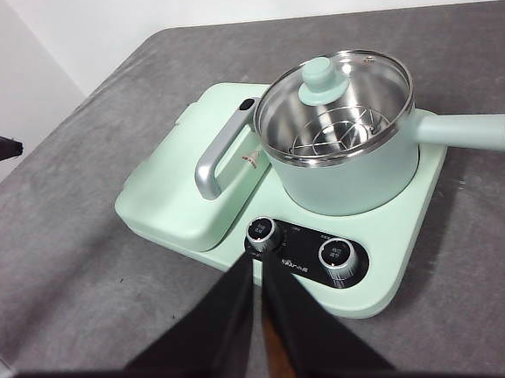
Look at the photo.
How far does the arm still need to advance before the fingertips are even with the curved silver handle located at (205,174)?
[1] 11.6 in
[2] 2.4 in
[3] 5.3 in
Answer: 1
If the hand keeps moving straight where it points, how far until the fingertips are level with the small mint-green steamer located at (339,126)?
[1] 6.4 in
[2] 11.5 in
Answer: 2
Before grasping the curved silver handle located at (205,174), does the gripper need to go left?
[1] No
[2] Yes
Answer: 2
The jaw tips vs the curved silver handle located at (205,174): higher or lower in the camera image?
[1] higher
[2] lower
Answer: 2
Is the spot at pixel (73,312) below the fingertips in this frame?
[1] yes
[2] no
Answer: 1
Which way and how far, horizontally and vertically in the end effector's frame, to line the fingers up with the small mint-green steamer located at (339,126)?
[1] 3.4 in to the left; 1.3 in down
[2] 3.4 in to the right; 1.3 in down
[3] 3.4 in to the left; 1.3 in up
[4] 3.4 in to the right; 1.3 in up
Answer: 2
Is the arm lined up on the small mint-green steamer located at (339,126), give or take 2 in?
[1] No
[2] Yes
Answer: 1
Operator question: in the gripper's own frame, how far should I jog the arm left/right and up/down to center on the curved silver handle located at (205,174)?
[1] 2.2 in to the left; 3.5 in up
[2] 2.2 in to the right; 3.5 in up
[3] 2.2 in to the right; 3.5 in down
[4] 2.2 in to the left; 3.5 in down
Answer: 4
